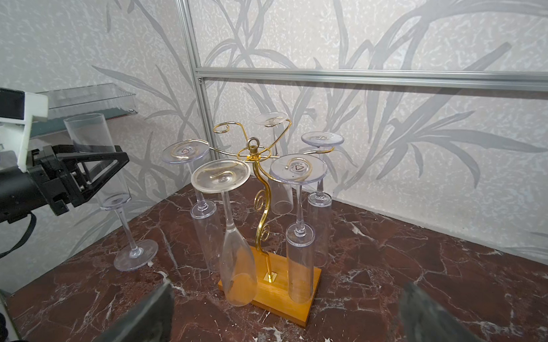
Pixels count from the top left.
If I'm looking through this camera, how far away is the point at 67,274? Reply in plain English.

The distance between the lens and the point at 67,274 is 24.4 inches.

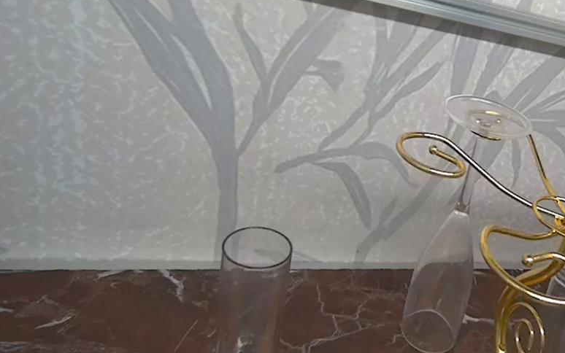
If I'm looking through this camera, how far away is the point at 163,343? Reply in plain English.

The distance between the lens and the point at 163,343 is 24.1 inches.

